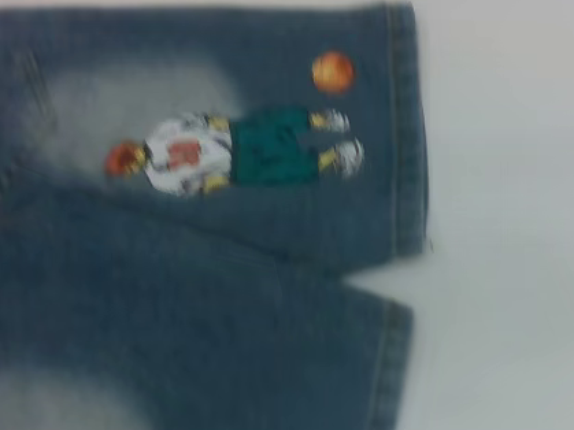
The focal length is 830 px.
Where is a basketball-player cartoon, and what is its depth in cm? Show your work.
Position in the image: (195, 154)
Opposite edges: (108, 159), (361, 144)
Span in pixels = sqrt((361 - 108)**2 + (159 - 144)**2) = 253 px
Actual span ~ 16.7 cm
Distance from the camera = focal length * actual span / span in pixels = 830 * 16.7 / 253 = 54.8 cm
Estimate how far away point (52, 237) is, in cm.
52.6
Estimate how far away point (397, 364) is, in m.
0.472
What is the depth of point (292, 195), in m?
0.524
